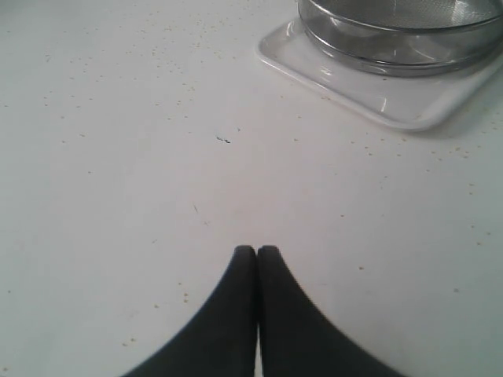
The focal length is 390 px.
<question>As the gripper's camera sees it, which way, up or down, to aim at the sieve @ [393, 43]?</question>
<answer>Up.</answer>
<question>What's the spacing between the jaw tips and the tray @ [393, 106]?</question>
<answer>0.241 m.</answer>
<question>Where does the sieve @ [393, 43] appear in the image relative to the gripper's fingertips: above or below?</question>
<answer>Above.</answer>
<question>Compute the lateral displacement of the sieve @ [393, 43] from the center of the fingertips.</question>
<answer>Right by 0.113 m.</answer>
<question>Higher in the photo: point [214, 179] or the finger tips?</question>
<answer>Point [214, 179].</answer>
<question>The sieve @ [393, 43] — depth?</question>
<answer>0.312 m.</answer>
